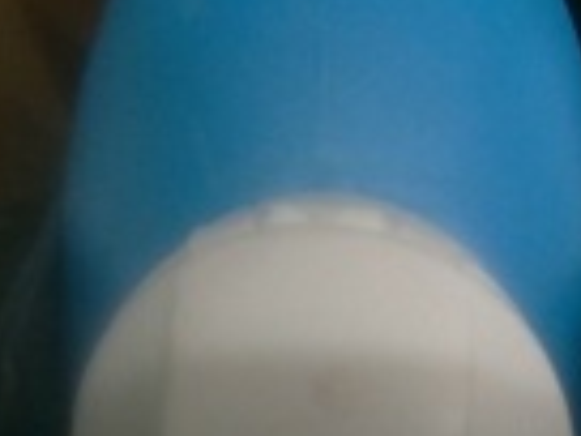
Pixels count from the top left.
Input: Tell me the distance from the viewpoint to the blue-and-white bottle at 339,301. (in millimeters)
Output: Approximately 65 millimeters.
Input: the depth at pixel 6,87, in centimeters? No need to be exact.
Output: Approximately 11 centimeters.
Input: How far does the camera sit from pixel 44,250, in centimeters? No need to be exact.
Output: Approximately 9 centimeters.
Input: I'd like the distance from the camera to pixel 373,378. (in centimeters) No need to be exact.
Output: Approximately 6 centimeters.
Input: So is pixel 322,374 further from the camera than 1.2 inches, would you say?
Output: Yes.
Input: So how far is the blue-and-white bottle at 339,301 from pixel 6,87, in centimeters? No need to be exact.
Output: Approximately 7 centimeters.
